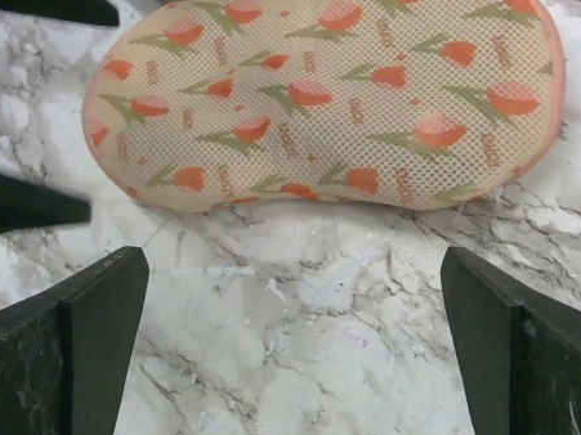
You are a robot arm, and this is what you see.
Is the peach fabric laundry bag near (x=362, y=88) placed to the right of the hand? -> Yes
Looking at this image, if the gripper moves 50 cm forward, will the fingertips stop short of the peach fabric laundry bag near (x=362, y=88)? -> No
